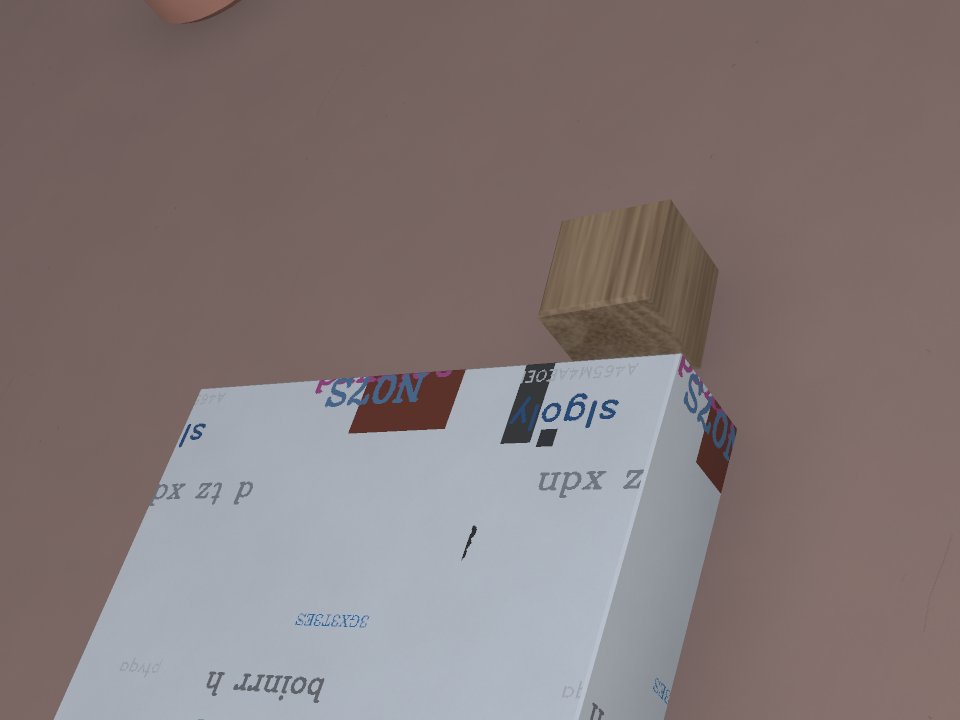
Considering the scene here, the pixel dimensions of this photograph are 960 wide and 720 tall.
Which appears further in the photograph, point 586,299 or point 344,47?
point 344,47

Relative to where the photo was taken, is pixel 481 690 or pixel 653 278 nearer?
pixel 481 690

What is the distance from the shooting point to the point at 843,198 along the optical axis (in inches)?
20.45

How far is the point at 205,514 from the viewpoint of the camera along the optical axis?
0.524 meters

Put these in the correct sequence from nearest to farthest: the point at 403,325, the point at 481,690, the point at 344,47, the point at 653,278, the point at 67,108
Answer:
the point at 481,690 → the point at 653,278 → the point at 403,325 → the point at 344,47 → the point at 67,108

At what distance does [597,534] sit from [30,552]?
10.74 inches

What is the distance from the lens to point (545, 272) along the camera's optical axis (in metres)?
0.571

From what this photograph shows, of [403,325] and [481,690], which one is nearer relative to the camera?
[481,690]

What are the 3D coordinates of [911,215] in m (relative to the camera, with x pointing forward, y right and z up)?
(0.501, 0.127, 0.042)

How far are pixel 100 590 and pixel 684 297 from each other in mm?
234

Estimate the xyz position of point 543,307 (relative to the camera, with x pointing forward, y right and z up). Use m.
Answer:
(0.503, 0.019, 0.015)

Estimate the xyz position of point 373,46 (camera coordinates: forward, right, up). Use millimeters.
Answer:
(711, -44, 131)

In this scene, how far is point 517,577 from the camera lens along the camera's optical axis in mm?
444

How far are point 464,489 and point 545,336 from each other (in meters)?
0.094

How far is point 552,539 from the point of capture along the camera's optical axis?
0.445m

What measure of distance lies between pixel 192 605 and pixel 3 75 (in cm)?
46.6

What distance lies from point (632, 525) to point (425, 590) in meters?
0.061

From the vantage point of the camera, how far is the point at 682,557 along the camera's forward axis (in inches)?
17.92

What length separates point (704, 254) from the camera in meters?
0.520

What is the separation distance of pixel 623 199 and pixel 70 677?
24.6cm

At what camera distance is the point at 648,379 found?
1.513ft

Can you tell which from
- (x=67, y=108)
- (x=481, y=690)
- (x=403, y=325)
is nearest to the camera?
(x=481, y=690)

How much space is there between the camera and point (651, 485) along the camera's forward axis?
444 millimetres
